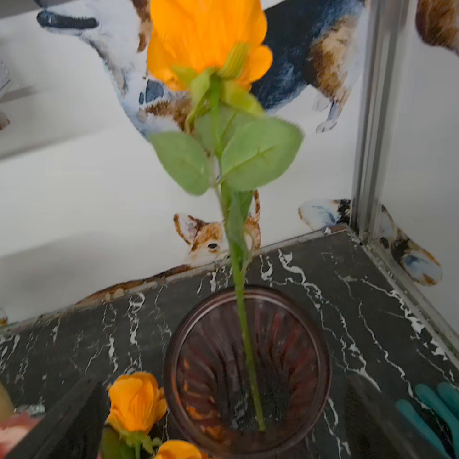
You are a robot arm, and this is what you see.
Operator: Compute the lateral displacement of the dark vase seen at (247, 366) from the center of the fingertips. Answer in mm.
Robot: right by 11 millimeters
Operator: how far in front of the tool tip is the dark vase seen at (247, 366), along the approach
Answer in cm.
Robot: approx. 9.5 centimeters
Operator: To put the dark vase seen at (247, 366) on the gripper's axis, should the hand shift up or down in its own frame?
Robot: down
